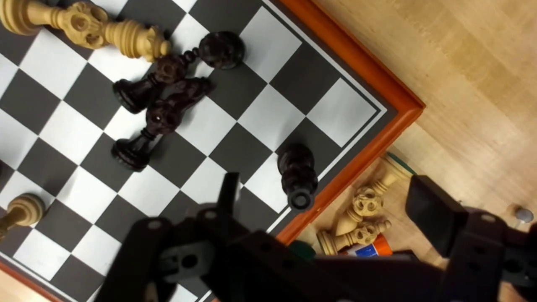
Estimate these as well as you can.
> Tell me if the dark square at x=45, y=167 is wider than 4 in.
Nope.
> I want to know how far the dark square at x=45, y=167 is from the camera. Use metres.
0.271 m.
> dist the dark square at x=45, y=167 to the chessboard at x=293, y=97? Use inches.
8.9 in.
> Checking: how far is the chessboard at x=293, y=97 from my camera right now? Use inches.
9.7 in.
